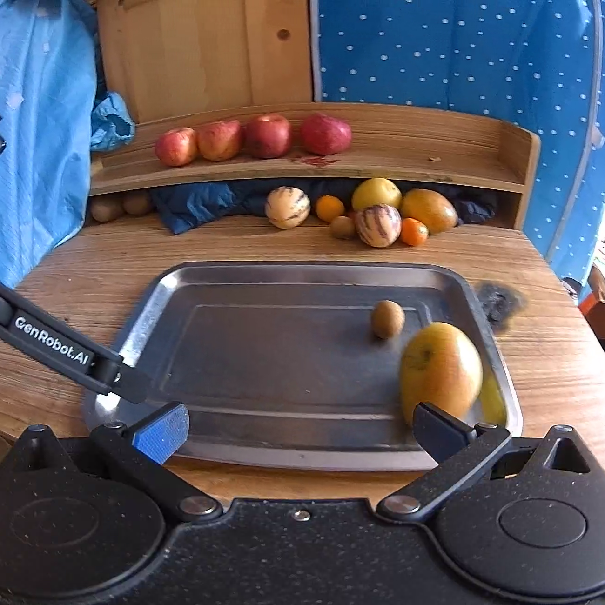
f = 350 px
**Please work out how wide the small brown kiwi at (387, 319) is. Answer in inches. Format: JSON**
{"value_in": 1.1}

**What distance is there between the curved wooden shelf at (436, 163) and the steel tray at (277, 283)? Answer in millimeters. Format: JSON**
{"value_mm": 283}

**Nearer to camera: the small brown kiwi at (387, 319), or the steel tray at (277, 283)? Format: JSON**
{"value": "small brown kiwi"}

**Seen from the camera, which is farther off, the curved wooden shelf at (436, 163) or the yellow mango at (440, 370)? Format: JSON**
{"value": "curved wooden shelf"}

